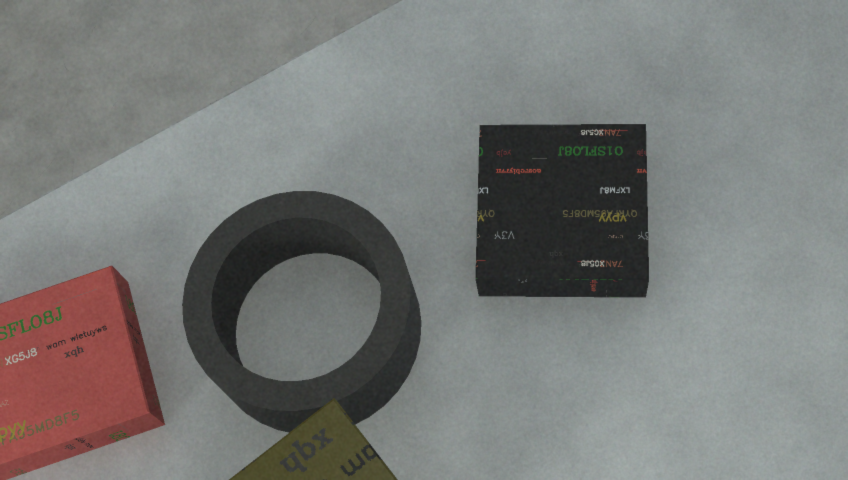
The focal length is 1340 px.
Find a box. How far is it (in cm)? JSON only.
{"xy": [562, 211], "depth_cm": 61.6}
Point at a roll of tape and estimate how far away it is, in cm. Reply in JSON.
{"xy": [271, 245], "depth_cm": 62.7}
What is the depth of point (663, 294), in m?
0.626
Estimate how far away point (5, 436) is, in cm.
60.5
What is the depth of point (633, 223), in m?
0.611
